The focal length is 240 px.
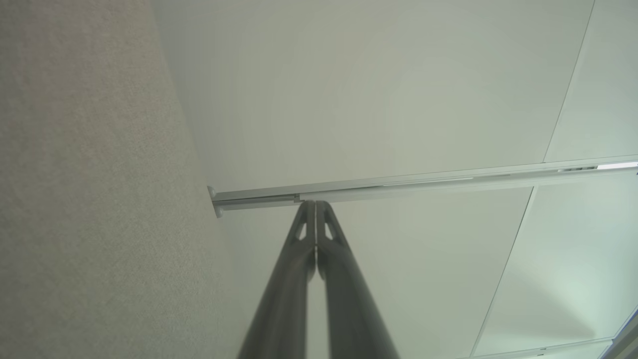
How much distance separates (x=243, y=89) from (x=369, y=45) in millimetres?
315

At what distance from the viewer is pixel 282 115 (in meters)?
0.622

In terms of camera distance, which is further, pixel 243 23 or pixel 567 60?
pixel 567 60

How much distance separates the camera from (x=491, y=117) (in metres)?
0.667

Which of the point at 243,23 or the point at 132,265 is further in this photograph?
the point at 243,23

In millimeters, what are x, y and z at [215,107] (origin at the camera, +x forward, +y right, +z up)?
(592, -256, 205)

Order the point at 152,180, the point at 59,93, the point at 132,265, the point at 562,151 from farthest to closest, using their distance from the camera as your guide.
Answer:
the point at 562,151 > the point at 152,180 > the point at 132,265 > the point at 59,93

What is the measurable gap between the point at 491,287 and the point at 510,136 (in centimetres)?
68.2

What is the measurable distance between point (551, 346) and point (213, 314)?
1901 mm

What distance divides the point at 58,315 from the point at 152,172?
14.3 centimetres

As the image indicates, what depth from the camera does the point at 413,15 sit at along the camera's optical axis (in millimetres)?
538

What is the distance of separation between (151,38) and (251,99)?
12.79 inches

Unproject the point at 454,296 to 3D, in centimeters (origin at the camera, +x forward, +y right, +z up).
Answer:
(102.4, 57.6, -45.0)

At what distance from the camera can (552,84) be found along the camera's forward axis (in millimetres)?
631

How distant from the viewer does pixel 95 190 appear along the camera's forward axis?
0.570 ft

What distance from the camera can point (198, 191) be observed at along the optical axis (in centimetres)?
35.0

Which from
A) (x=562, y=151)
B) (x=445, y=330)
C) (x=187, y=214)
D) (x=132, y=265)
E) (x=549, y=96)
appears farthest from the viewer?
(x=445, y=330)

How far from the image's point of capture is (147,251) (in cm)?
22.2

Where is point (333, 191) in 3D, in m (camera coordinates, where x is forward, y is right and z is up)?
(0.762, 0.044, -0.002)

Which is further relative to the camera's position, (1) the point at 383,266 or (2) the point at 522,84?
(1) the point at 383,266

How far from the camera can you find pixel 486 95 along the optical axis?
0.637m

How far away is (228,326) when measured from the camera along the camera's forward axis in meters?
0.398

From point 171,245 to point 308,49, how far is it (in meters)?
0.501
